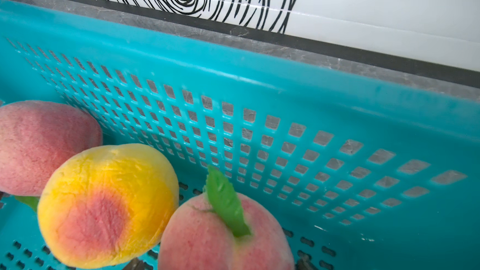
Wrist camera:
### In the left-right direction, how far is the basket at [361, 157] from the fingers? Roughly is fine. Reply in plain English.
57 millimetres to the right to line up with the basket.

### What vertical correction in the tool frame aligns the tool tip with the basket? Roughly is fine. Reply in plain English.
You need 50 millimetres up.

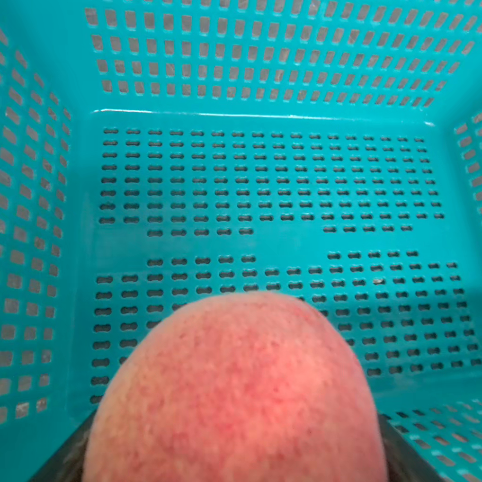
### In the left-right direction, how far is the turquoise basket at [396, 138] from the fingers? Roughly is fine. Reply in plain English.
134 millimetres to the right to line up with the turquoise basket.

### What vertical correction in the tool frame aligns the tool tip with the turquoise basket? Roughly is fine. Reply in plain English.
You need 42 millimetres up.

